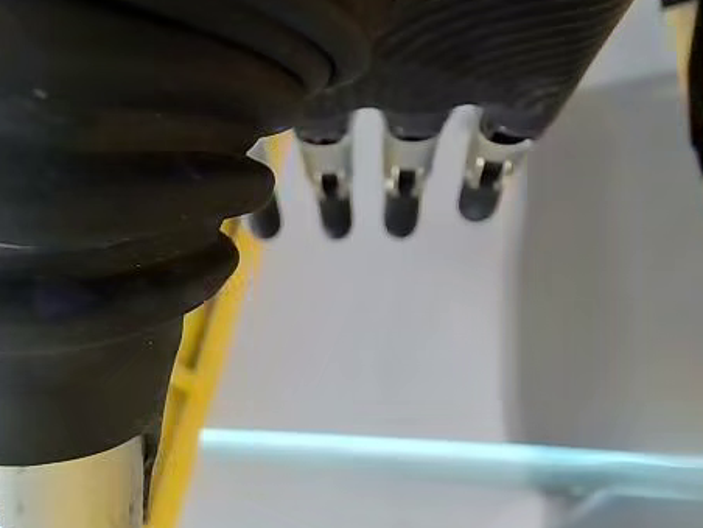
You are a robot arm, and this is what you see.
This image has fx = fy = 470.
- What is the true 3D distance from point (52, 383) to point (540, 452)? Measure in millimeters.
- 822 mm.
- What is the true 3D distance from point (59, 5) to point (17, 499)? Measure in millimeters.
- 66 mm.
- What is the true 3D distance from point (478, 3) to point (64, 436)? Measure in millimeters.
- 80 mm.
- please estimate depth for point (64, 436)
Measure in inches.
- 2.5 in.
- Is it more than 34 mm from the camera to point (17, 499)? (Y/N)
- Y.
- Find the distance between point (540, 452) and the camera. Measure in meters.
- 0.748 m.
